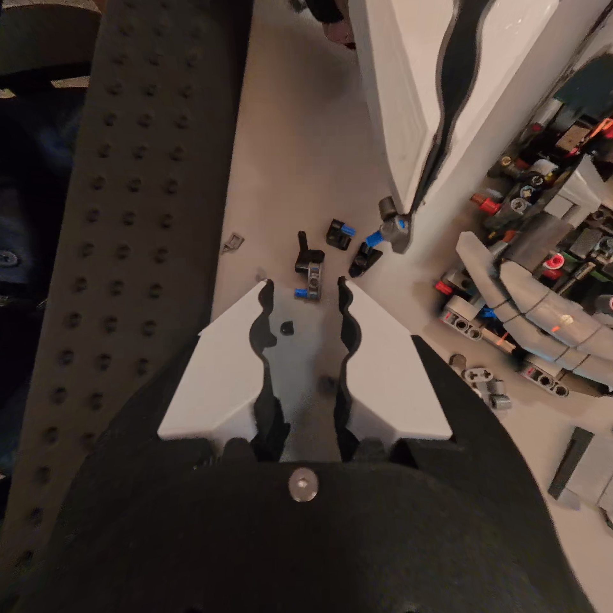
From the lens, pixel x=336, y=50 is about 0.182m away.
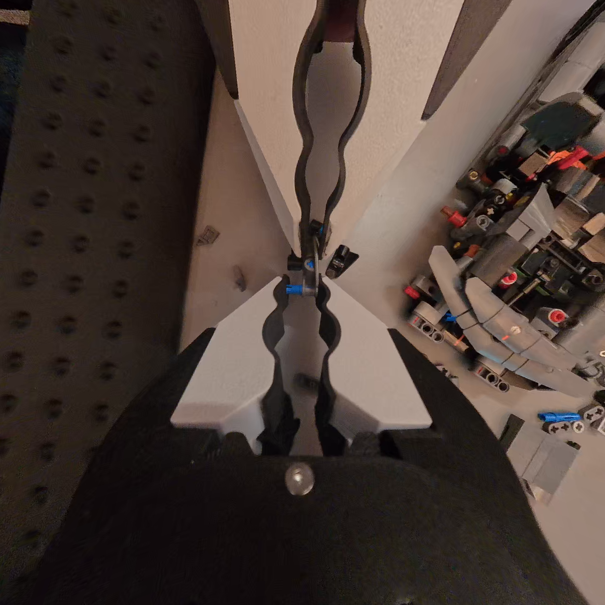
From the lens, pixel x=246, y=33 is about 0.073m away.
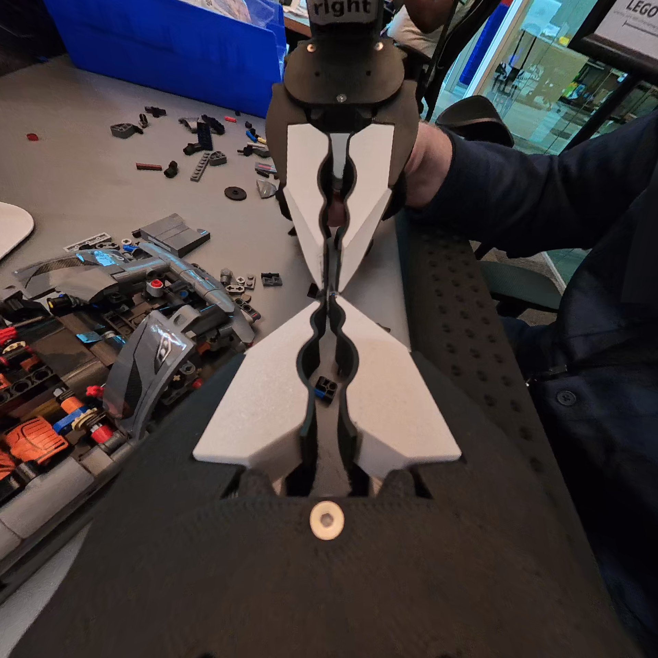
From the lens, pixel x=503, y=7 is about 3.536m away.
